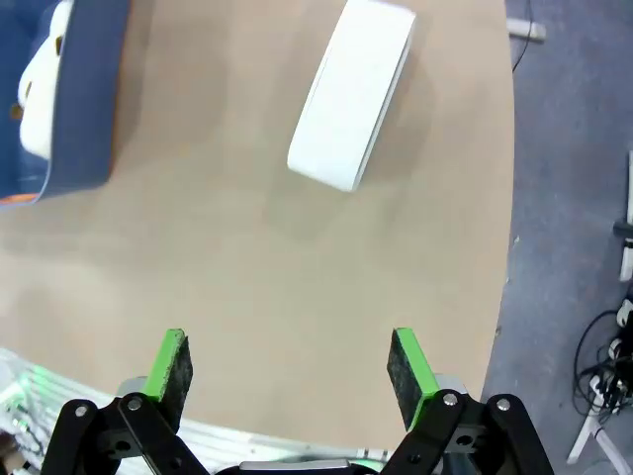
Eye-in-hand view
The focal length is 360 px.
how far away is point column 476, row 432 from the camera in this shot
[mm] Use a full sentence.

Measured from the camera, point column 476, row 432 is 85 mm away.

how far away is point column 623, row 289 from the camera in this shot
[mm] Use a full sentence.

Measured from the camera, point column 623, row 289 is 942 mm away.

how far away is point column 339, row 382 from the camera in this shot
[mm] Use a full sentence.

Measured from the camera, point column 339, row 382 is 326 mm away.

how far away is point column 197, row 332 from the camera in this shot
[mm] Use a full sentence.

Measured from the camera, point column 197, row 332 is 346 mm away.

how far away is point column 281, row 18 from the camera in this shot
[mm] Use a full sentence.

Measured from the camera, point column 281, row 18 is 279 mm away.

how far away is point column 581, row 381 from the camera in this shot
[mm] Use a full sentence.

Measured from the camera, point column 581, row 381 is 1014 mm away.

